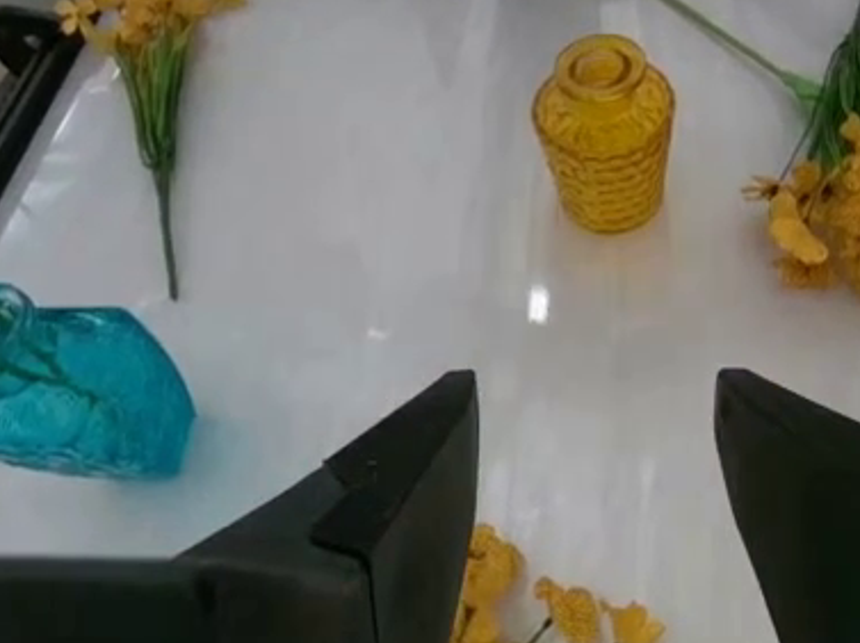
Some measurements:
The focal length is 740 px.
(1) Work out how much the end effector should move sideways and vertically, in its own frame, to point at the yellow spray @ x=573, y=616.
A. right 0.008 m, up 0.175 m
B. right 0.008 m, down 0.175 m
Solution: B
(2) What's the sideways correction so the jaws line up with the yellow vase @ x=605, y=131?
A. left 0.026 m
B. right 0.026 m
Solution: B
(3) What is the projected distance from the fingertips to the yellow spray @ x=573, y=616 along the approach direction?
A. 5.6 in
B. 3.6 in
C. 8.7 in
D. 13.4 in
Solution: A
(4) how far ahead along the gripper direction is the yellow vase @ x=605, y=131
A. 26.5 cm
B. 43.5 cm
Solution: A
